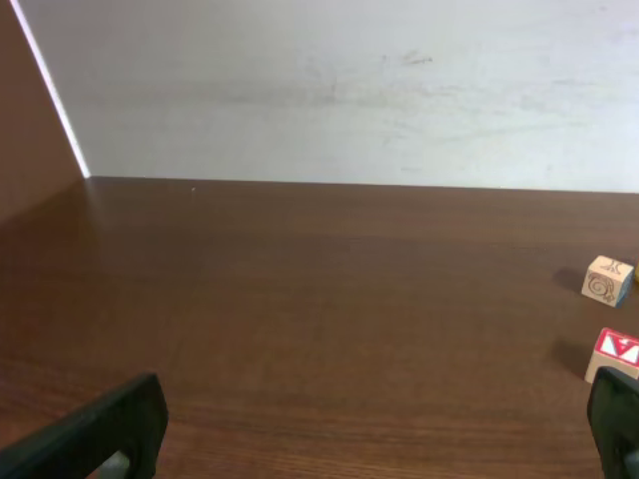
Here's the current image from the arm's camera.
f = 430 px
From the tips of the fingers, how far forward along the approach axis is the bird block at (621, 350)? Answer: 16.2 cm ahead.
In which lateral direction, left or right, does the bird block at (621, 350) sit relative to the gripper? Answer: Looks like right.
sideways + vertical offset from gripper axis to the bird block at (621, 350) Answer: Move 16.6 cm to the right and 12.6 cm down.
